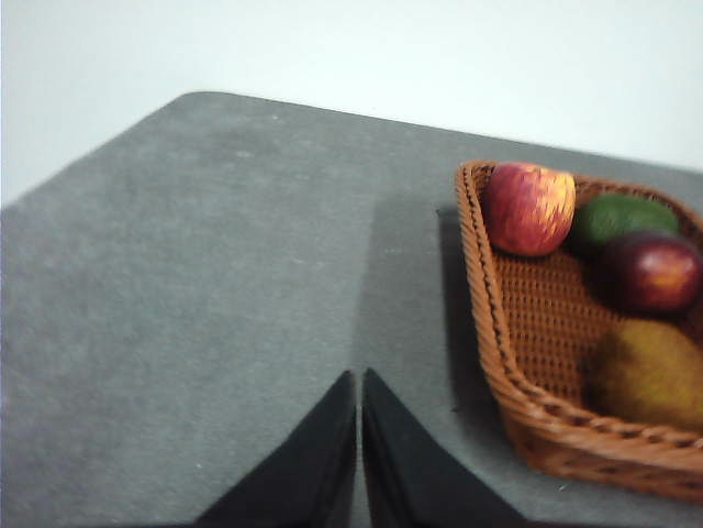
Do I correct left or right to get aligned with the yellowish fruit seen at (649, 375)?
right
How much further along its pointing direction must the tool tip go to reach the level of the red-and-yellow apple seen at (528, 208)? A rough figure will do.
25cm
Forward gap along the gripper's axis between gripper tips and the green fruit seen at (622, 217)? A rough figure will do.
26cm
What side-to-side motion aligns the claw with the green fruit seen at (622, 217)? A rough figure will do.
right: 20cm
How far away from the viewer does the dark red fruit seen at (654, 273) sit? A rough figure will do.
33cm
